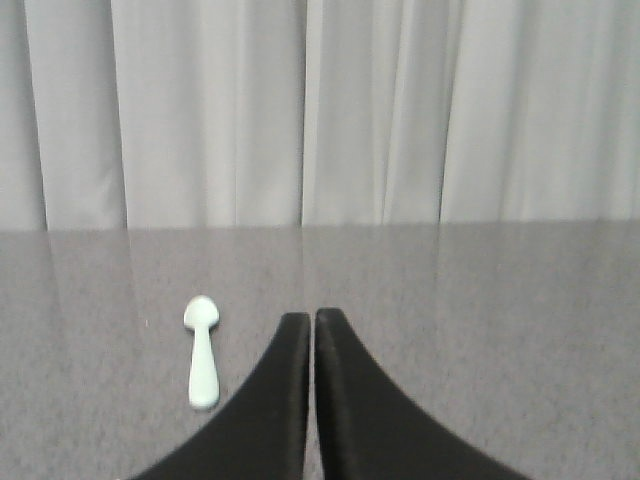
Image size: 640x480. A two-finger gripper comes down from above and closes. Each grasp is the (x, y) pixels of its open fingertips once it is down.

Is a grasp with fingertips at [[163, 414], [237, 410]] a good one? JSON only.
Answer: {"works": false, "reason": "slips"}

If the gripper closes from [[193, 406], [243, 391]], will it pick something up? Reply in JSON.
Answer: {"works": false, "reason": "slips"}

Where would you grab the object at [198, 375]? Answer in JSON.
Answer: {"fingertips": [[181, 350], [223, 346]]}

